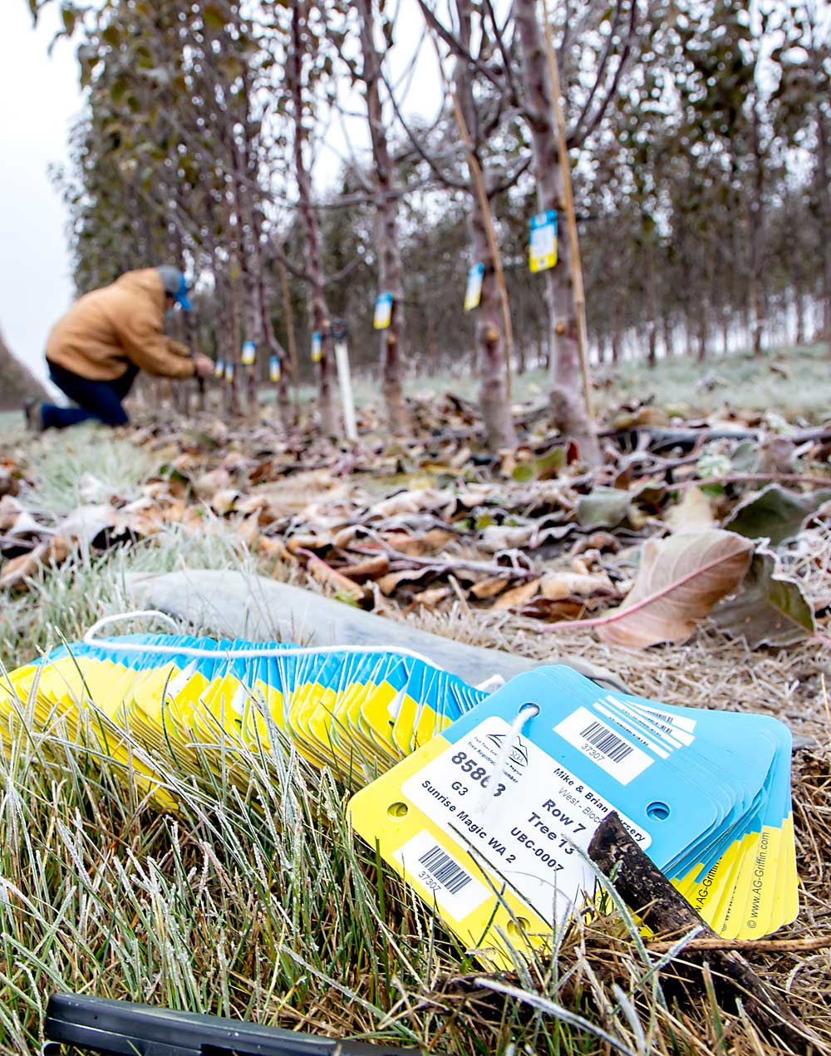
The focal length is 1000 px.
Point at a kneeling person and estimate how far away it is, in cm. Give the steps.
Position in the image: (115, 347)
Endpoints: (35, 428), (183, 276)
Size in the image = √((183 − 35)² + (428 − 276)²) = 212 px
True size ≈ 101.7 cm
Distance from the camera = focal length × true size ÷ size in the image = 1000 × 101.7 ÷ 212 = 479.7 cm
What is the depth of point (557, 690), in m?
1.145
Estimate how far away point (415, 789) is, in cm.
110.1
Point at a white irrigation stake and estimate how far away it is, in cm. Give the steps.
Position in the image: (344, 377)
Endpoints: (338, 319), (353, 441)
Size in the image = √((353 − 338)² + (441 − 319)²) = 123 px
True size ≈ 49.1 cm
Distance from the camera = focal length × true size ÷ size in the image = 1000 × 49.1 ÷ 123 = 399.2 cm
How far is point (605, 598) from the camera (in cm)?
160.9
